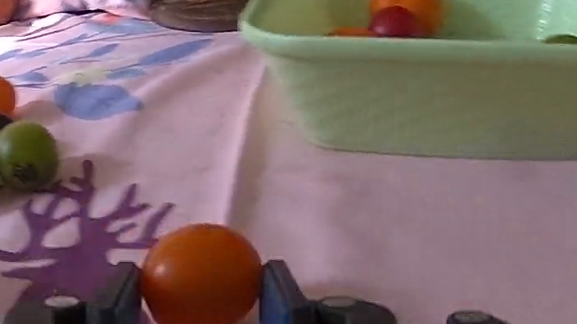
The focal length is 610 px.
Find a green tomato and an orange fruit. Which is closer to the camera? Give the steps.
Green tomato: pixel (27, 159), depth ≈ 24.3 cm
Orange fruit: pixel (200, 281), depth ≈ 13.7 cm
Depths: 13.7 < 24.3
Closer to the camera: orange fruit
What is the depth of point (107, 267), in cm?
20.3
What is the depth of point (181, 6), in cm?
45.8
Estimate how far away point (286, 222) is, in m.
0.21
